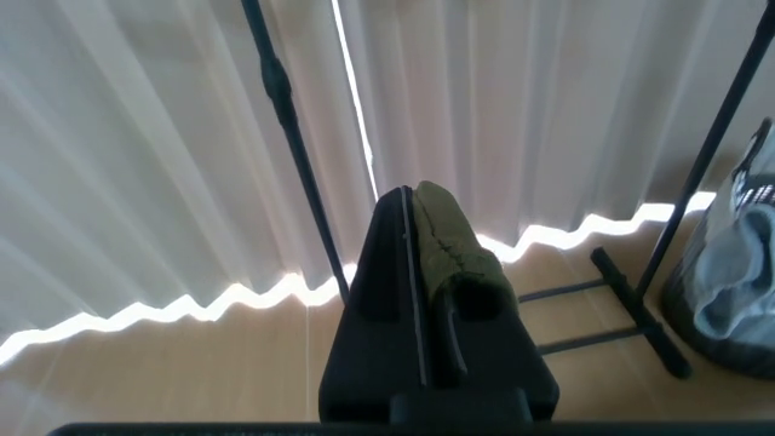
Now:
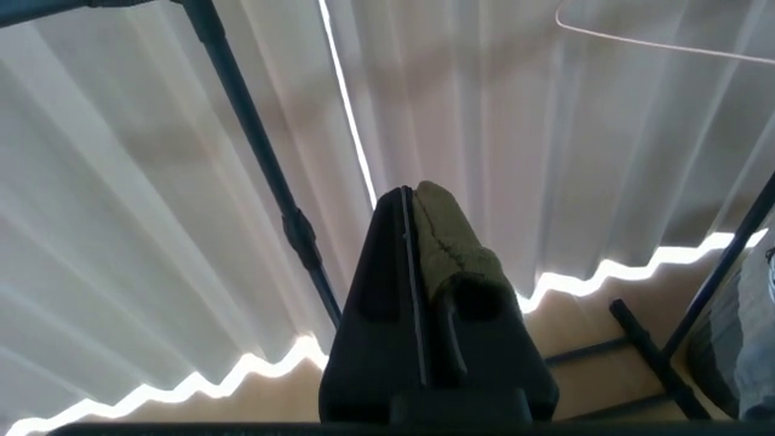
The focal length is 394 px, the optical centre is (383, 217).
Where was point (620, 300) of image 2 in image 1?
[601, 248]
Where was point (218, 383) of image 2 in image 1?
[206, 306]
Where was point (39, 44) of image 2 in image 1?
out of view
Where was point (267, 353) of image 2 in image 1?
[254, 283]
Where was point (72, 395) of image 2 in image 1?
[69, 307]
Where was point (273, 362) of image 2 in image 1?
[259, 293]
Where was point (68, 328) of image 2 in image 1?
[65, 233]
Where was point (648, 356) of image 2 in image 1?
[623, 296]
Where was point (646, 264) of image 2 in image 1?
[629, 219]
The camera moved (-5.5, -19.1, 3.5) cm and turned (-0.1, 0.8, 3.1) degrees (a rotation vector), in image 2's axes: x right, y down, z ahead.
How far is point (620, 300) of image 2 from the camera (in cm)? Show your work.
Same point in image 1: (601, 248)
Lens distortion: small
With the camera's turn undone = (601, 248) rotated by (0.1, -0.8, -3.1) degrees = (595, 235)
Parallax in y = 235 - 300 = -65 px
Pixels from centre = 235 - 217 = 18 px
Depth = (focal length * move down - pixels from centre * move ahead) / parallax = (394 * (-19.1) - 18 * 3.5) / (-65) = (-7525.4 - 63) / (-65) = -7588.4 / (-65) = 116.7 cm
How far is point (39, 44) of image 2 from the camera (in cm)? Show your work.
Same point in image 1: out of view, so can't triangulate
Estimated depth ~ 53.8 cm
